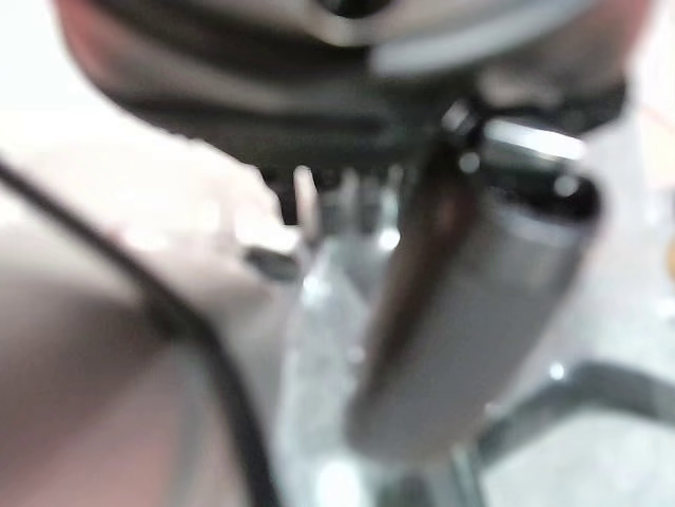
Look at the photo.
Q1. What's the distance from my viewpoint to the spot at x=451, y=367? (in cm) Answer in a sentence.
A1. It's about 7 cm away.

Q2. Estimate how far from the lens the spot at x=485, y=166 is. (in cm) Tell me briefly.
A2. Looks like 5 cm.

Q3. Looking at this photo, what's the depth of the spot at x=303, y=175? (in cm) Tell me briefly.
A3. 13 cm.

